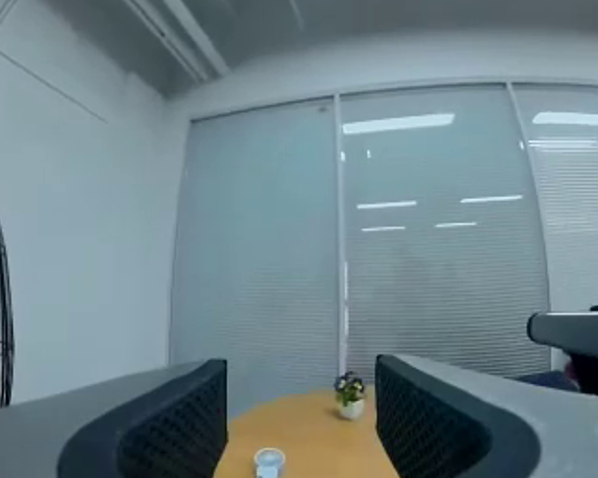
> I'd like to know which is nearer the camera: the surface at (201, 15) or the surface at (291, 321).
Options: the surface at (201, 15) | the surface at (291, 321)
the surface at (291, 321)
> Please determine how far apart the surface at (201, 15) and the surface at (66, 119) are.
Options: 0.43m | 0.85m | 0.22m | 1.69m
1.69m
> Could you tell me how far apart the surface at (233, 212) and the surface at (508, 291) really are?
Options: 1.66m | 0.38m | 3.46m | 0.79m
1.66m
> Quick one: depth of the surface at (233, 212)?
Options: 0.91m | 1.27m | 0.65m | 1.78m
1.78m
> How far would I have to move to get from the surface at (291, 321) to the surface at (422, 152) in a straight line?
Options: 1.23m | 0.12m | 0.57m | 0.26m
1.23m
> From the camera, how far is the surface at (508, 291)?
Options: 2.25m | 7.05m | 1.27m | 3.98m
1.27m
> Can you tell how far the surface at (336, 10) is from the camera?
Options: 3.14m | 1.85m
1.85m
